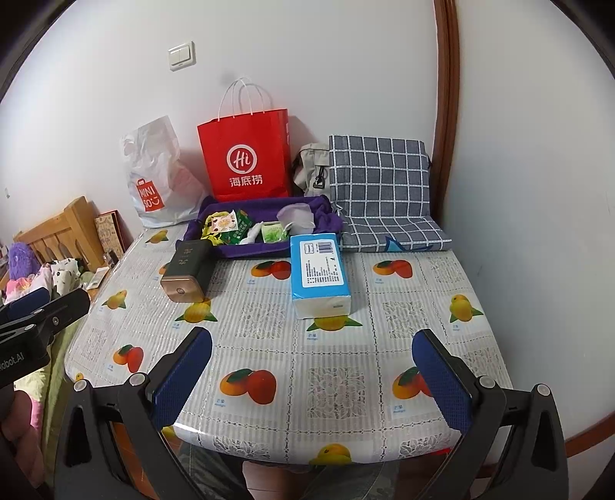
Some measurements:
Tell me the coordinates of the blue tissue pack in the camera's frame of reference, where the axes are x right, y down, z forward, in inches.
(0.4, 1.3, 14.3)
